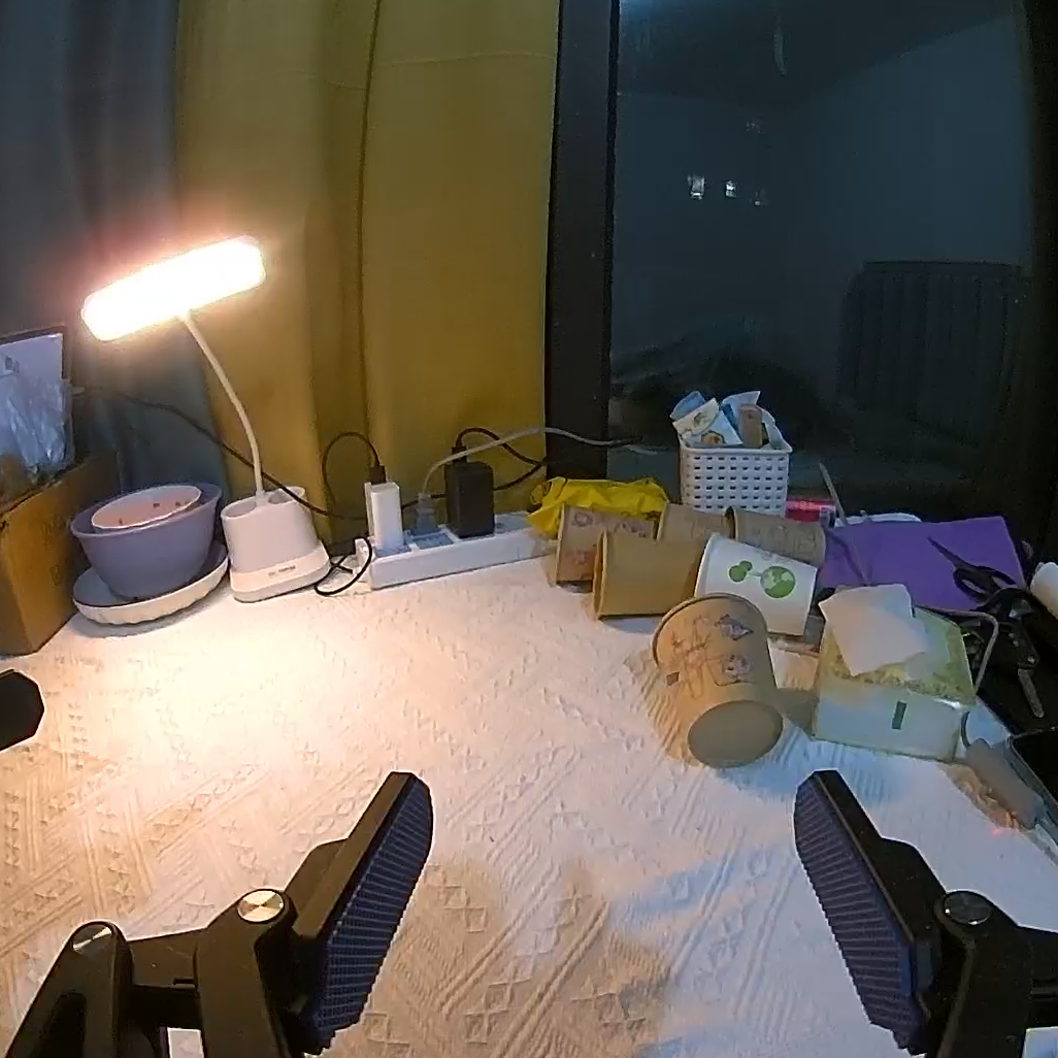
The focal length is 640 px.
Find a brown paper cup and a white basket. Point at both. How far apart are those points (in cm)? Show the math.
Brown paper cup: at (711, 650), depth ≈ 34.6 cm
White basket: at (716, 477), depth ≈ 56.2 cm
Difference in the image plane ≈ 14.8 cm
Depth difference = 56.2 − 34.6 = 21.6 cm
Total distance = √(difference in the image plane² + depth difference²) = √(14.8² + 21.6²) = 26.2 cm
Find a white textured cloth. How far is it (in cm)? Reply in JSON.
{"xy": [613, 1036], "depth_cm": 20.1}
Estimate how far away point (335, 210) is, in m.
0.458
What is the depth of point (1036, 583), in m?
0.424
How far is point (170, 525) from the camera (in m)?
0.456
